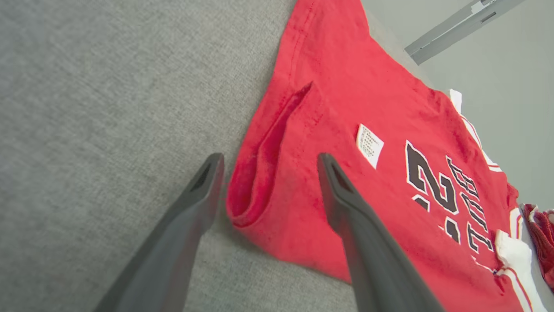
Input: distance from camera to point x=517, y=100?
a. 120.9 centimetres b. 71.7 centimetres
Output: b
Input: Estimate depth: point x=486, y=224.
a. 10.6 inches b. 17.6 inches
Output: a
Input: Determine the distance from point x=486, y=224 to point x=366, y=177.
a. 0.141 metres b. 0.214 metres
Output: b
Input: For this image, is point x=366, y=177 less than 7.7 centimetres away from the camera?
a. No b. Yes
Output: a
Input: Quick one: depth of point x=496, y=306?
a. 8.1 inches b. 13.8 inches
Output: a
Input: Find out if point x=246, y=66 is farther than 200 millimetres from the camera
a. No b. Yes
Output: a
